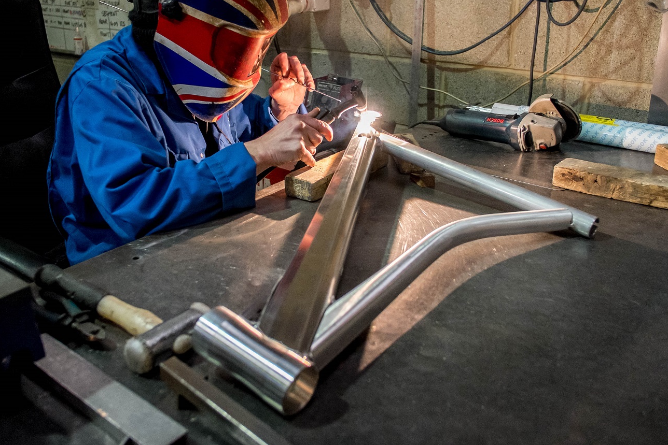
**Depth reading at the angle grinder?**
approximately 56.6 inches

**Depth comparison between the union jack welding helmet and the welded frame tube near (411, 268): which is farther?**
the union jack welding helmet

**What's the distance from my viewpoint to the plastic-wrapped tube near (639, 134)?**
approximately 55.9 inches

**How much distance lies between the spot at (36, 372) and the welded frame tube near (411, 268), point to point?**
approximately 17.7 inches

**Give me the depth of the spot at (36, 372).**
approximately 30.5 inches

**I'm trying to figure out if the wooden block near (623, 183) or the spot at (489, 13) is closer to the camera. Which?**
the wooden block near (623, 183)

